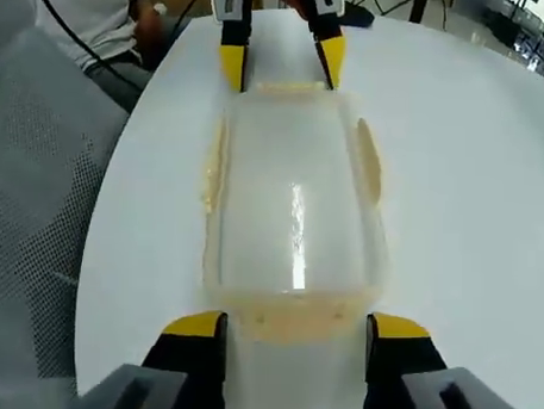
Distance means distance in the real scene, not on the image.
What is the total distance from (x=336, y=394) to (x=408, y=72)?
327 millimetres

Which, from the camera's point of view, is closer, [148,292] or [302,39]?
[148,292]

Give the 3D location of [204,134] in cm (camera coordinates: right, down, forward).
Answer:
(-5.9, -5.9, 20.3)

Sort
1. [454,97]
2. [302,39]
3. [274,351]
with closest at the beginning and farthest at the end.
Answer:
[274,351] < [454,97] < [302,39]

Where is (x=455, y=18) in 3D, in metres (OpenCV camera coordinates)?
(2.651, -2.725, 2.158)

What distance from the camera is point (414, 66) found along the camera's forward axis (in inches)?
9.70

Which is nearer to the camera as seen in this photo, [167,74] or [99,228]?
[99,228]

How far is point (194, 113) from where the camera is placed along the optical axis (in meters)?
0.216

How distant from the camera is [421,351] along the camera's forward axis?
0.065 meters

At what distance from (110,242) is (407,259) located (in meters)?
0.215

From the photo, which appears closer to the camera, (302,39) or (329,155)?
(329,155)

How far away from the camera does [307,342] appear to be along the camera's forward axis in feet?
0.426

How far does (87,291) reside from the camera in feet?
0.478

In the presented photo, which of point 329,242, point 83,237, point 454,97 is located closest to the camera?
point 329,242

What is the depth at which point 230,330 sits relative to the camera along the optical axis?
0.135m

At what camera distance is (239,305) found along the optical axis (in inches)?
5.58

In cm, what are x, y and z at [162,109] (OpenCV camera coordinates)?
(-11.2, -9.4, 22.3)

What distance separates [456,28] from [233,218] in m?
3.746

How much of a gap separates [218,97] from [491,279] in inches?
11.40

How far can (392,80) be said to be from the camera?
0.756ft

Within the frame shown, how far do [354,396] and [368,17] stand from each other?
1.461 ft

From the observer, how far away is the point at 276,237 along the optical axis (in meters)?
0.160

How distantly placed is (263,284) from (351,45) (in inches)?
11.73
